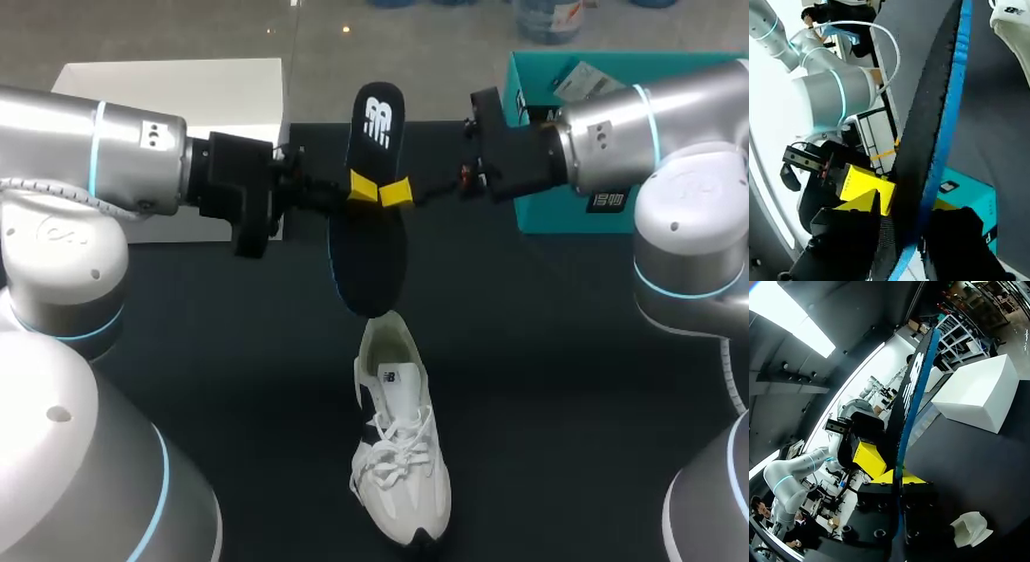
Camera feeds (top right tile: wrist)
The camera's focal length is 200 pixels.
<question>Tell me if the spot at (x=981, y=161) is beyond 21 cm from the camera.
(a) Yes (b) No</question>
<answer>(a) Yes</answer>
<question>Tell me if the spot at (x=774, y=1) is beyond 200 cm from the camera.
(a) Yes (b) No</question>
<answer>(a) Yes</answer>
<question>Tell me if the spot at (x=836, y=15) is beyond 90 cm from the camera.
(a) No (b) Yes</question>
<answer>(b) Yes</answer>
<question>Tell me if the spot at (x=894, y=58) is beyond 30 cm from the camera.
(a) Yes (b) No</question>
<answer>(a) Yes</answer>
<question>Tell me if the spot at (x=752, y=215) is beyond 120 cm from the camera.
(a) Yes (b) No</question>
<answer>(a) Yes</answer>
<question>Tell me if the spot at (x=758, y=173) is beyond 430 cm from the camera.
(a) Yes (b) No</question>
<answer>(b) No</answer>
